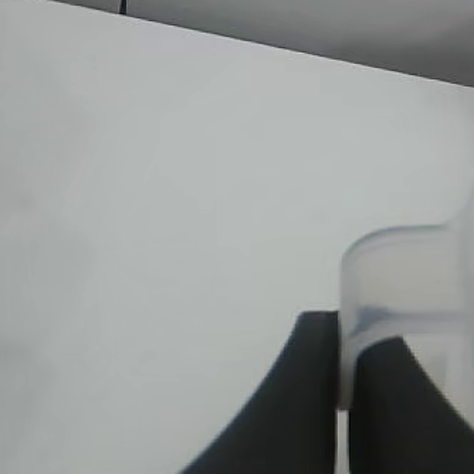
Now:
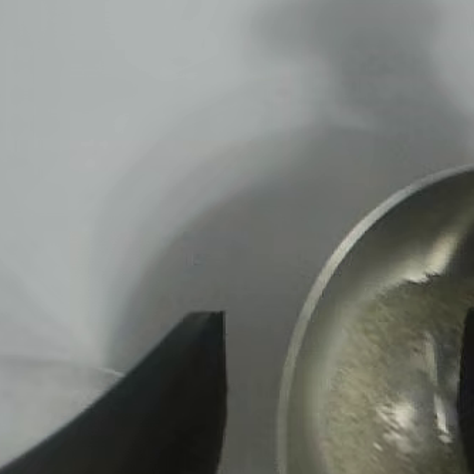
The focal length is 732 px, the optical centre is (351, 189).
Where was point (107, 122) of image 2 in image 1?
[282, 292]
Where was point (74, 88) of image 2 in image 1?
[255, 254]
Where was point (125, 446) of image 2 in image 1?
on the gripper
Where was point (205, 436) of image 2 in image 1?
on the gripper
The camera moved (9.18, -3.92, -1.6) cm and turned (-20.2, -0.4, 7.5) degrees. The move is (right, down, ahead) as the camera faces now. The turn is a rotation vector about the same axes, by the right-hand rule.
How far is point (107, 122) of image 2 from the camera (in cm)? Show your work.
Same point in image 1: (282, 292)
Lens distortion: small
Corrected for the turn = (282, 292) rotated by (20.2, 0.4, -7.5) degrees = (283, 40)
Parallax in x = 283 − 107 = 176 px
Pixels from centre = 283 − 351 = -68 px
Depth = (focal length × move right − pixels from centre × move ahead) / parallax = (732 × 9.18 − (-68) × (-1.6)) / 176 = (6719.76 − 108.8) / 176 = 6610.96 / 176 = 37.6 cm
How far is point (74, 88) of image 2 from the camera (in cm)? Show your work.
Same point in image 1: (255, 254)
Lens distortion: small
Corrected for the turn = (255, 254) rotated by (20.2, 0.4, -7.5) degrees = (250, 4)
Parallax in x = 250 − 74 = 176 px
Pixels from centre = 250 − 351 = -101 px
Depth = (focal length × move right − pixels from centre × move ahead) / parallax = (732 × 9.18 − (-101) × (-1.6)) / 176 = (6719.76 − 161.6) / 176 = 6558.16 / 176 = 37.3 cm
